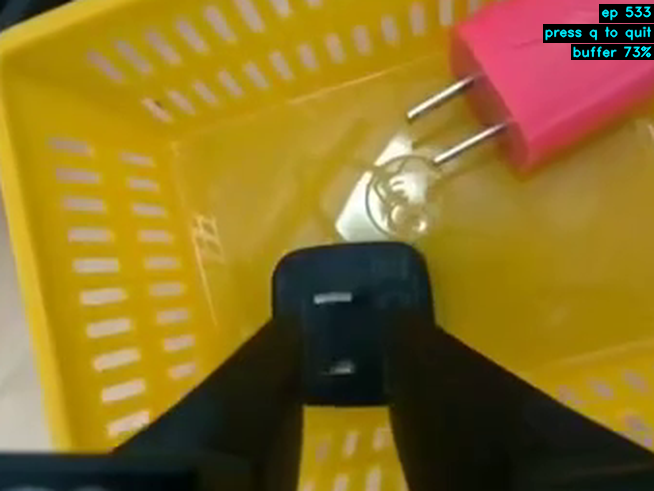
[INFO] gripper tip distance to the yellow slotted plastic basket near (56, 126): 7.9 centimetres
